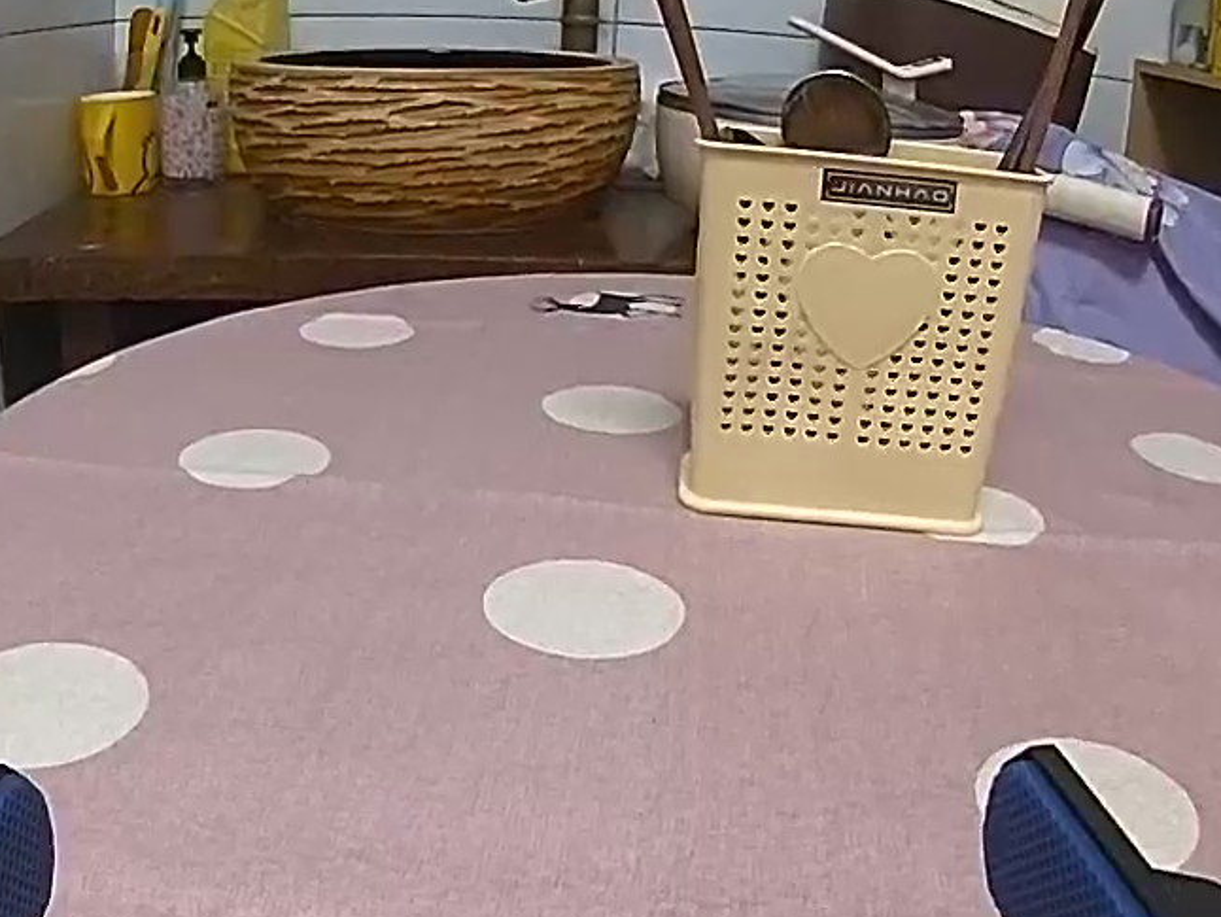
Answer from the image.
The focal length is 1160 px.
Need the woven basin at (373, 135)'s length.
35 centimeters

Test: the woven basin at (373, 135) width greater than 7 centimeters?
yes

how far the woven basin at (373, 135) from the cream perforated utensil holder at (857, 290)
56 centimeters

Farther one, the woven basin at (373, 135) or the cream perforated utensil holder at (857, 290)?
the woven basin

